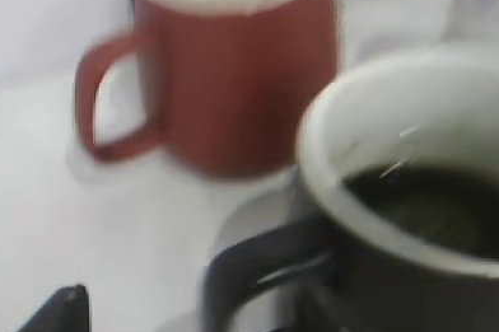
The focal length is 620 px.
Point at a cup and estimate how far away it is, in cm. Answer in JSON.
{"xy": [233, 37], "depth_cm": 22.8}
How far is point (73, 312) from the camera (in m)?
0.103
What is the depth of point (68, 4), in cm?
32.9
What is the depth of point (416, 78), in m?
0.189
